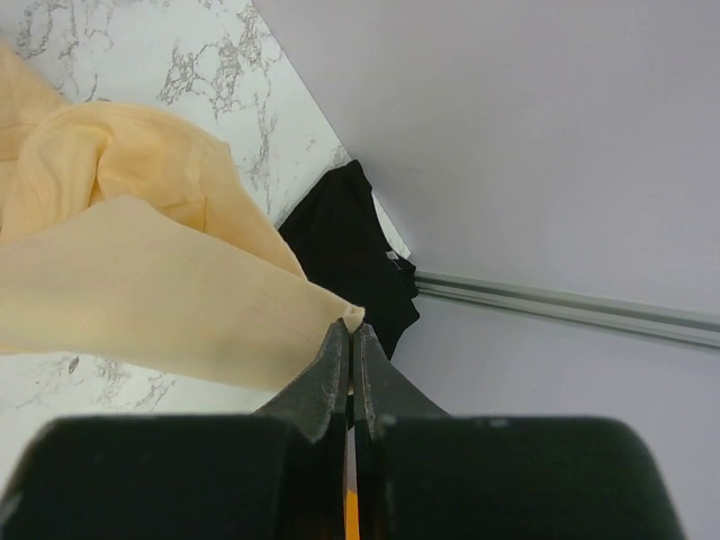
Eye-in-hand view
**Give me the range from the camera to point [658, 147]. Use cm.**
About 33.0 cm.

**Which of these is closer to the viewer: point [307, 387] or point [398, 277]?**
Point [307, 387].

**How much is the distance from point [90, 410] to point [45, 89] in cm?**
About 24.2 cm.

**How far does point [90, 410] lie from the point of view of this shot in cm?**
About 35.1 cm.

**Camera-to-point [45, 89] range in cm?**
About 29.4 cm.

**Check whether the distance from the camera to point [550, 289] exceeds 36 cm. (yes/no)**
Yes.

